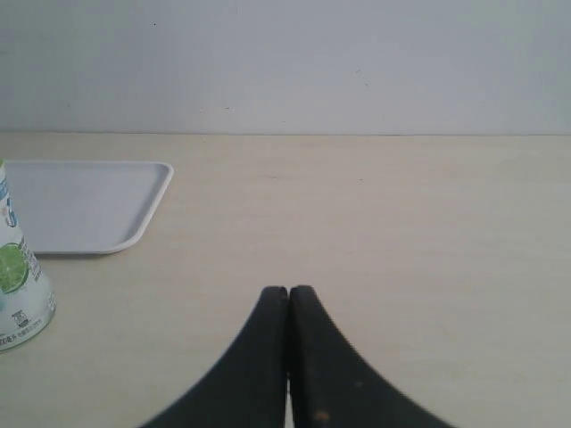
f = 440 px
With respect to the gripper tips, the lateral displacement of the bottle at (20, 277) is 19.5 centimeters left.
The fingertips would come level with the bottle at (20, 277) after a forward move of 19.0 centimeters.
